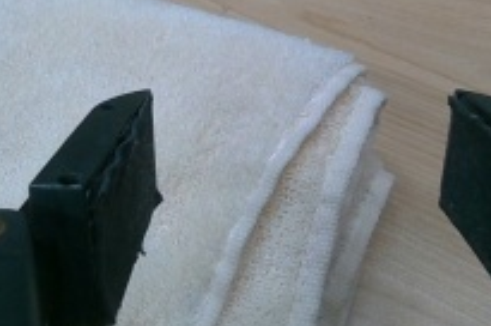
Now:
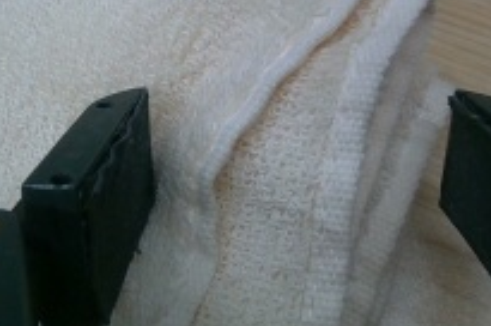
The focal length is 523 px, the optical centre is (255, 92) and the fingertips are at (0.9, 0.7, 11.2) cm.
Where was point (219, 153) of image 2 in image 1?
[240, 227]
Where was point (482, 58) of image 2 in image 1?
[420, 152]
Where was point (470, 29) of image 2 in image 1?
[413, 129]
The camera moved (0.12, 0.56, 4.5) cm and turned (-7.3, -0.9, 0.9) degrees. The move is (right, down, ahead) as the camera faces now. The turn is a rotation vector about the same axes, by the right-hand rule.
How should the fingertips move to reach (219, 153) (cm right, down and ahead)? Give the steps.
Match in image 1: (240, 227)
Lens distortion: too large to triangulate
Depth by eye ≈ 8.7 cm
Right of the camera = (x − centre x) × depth ÷ focal length = (219 − 255) × 8.7 ÷ 523 = -0.6 cm
Down from the camera = (y − centre y) × depth ÷ focal length = (153 − 92) × 8.7 ÷ 523 = 1.0 cm
Offset = (right, down, depth) − fingertips = (-0.6, 1.0, 8.7) − (0.9, 0.7, 11.2) = (-1.5, 0.3, -2.5) cm
Between the fingers? yes
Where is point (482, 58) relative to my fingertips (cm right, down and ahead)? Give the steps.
Match in image 1: (420, 152)
Lens distortion: small
With the camera's turn undone = (420, 152) rotated by (7.3, 0.9, -0.9) degrees = (428, 83)
Parallax in x = 428 − 482 = -54 px
Pixels from centre = 428 − 255 = 173 px
Depth = (focal length × move right − pixels from centre × move ahead) ÷ parallax = (523 × 0.12 − 173 × 4.5) ÷ (-54) = (62.76 − 778.5) ÷ (-54) = -715.74 ÷ (-54) = 13.3 cm
Right of the camera = (x − centre x) × depth ÷ focal length = (482 − 255) × 13.3 ÷ 523 = 5.8 cm
Down from the camera = (y − centre y) × depth ÷ focal length = (58 − 92) × 13.3 ÷ 523 = -0.9 cm
Offset = (right, down, depth) − fingertips = (5.8, -0.9, 13.3) − (0.9, 0.7, 11.2) = (4.9, -1.6, 2.1) cm
Between the fingers? no
